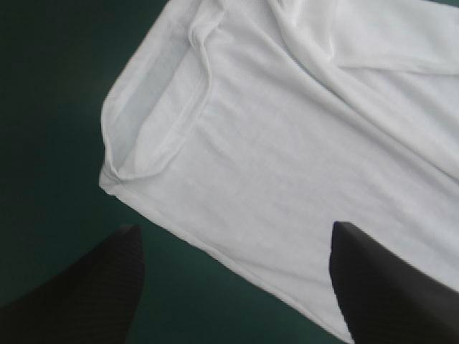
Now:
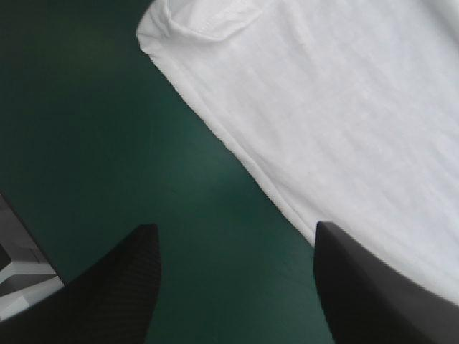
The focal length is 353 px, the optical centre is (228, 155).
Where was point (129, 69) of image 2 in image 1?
[103, 209]
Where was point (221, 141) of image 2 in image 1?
[185, 241]
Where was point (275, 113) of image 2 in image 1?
[219, 206]
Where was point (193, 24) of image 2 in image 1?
[139, 162]
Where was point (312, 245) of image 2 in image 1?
[281, 301]
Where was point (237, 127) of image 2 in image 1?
[194, 226]
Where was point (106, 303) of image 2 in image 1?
on the gripper
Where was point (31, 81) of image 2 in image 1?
[35, 241]
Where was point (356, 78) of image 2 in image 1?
[268, 162]
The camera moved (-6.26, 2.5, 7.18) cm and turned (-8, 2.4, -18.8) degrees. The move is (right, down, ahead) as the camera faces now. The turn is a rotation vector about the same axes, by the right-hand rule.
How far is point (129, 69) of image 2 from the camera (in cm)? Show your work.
Same point in image 1: (103, 209)
Lens distortion: small
With the camera's turn undone = (103, 209) rotated by (8, -2.4, 18.8) degrees = (84, 115)
Parallax in y = 115 - 69 = 46 px
Pixels from centre = 115 - 155 = -40 px
Depth = (focal length × move down - pixels from centre × move ahead) / parallax = (353 × 2.5 - (-40) × 7.18) / 46 = (882.5 - (-287.2)) / 46 = 1169.7 / 46 = 25.4 cm
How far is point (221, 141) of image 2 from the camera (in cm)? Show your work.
Same point in image 1: (185, 241)
Lens distortion: small
With the camera's turn undone = (185, 241) rotated by (8, -2.4, 18.8) degrees = (154, 171)
Parallax in x = 154 - 221 = -67 px
Pixels from centre = 154 - 228 = -74 px
Depth = (focal length × move right - pixels from centre × move ahead) / parallax = (353 × (-6.26) - (-74) × 7.18) / (-67) = (-2209.78 - (-531.32)) / (-67) = -1678.46 / (-67) = 25.1 cm
